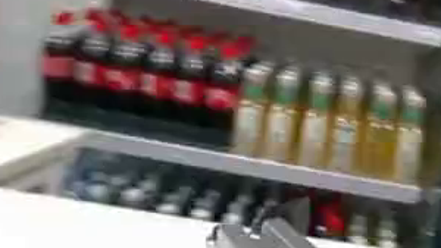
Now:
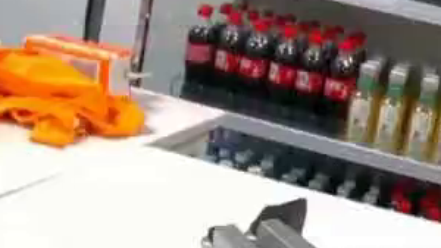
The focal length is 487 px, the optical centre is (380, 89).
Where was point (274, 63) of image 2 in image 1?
[147, 74]
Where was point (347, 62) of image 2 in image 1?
[231, 68]
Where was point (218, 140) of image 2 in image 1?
[88, 162]
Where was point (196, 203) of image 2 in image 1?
out of view
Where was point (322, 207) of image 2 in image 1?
[185, 238]
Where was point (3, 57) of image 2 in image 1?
out of view
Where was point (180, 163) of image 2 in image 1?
[3, 202]
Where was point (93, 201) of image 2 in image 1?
out of view
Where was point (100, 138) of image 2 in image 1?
out of view
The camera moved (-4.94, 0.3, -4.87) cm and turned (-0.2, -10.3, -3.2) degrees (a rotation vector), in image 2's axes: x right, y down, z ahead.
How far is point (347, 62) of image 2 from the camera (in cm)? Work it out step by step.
Match in image 1: (231, 68)
Lens distortion: small
Without the rotation = (231, 68) rotated by (0.2, 10.3, 3.2) degrees = (324, 62)
Parallax in x = 324 - 347 = -23 px
Pixels from centre = 324 - 380 = -56 px
Depth = (focal length × move right - pixels from centre × move ahead) / parallax = (487 × (-4.94) - (-56) × (-4.87)) / (-23) = (-2405.78 - 272.72) / (-23) = -2678.5 / (-23) = 116.5 cm
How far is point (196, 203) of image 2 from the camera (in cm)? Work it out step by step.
Match in image 1: out of view, so can't triangulate
Depth ≈ 52.3 cm
